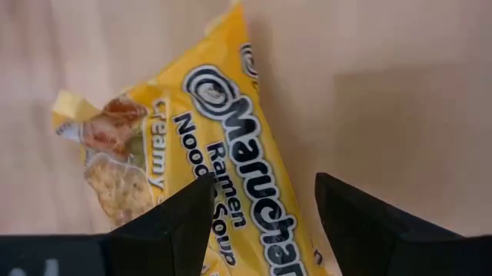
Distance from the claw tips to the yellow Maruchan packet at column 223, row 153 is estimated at 0.024 m.
